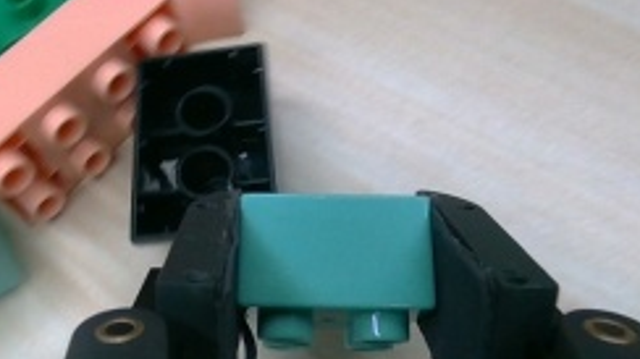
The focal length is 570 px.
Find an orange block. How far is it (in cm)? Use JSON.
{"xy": [38, 119], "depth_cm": 12.9}
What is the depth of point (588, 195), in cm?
14.1
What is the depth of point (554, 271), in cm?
13.5
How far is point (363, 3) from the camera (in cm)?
17.1
